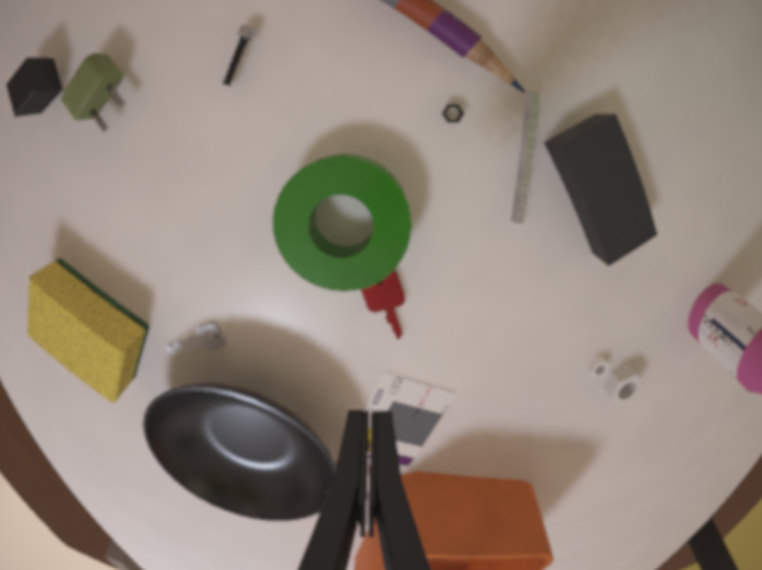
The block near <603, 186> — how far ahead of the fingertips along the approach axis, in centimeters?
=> approximately 8.7 cm
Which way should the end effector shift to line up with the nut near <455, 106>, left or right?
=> right
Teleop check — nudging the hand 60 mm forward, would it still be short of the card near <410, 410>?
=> yep
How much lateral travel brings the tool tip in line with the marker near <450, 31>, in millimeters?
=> right by 35 mm
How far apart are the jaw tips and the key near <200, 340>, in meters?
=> approximately 0.165 m
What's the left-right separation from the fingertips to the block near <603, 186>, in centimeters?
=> right by 11.6 cm
